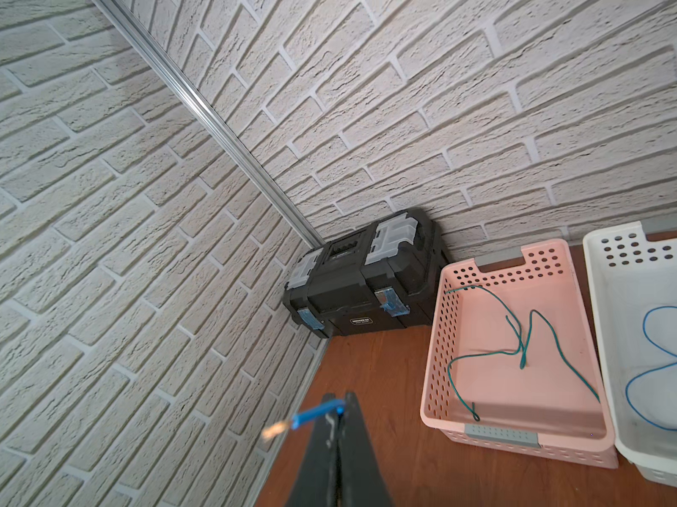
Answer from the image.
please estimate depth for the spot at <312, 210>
Approx. 85.6 cm.
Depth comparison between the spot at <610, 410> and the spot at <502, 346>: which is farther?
The spot at <502, 346>.
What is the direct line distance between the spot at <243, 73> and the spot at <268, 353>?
Approx. 63.9 cm.
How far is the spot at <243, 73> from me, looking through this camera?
Approx. 64.4 cm.
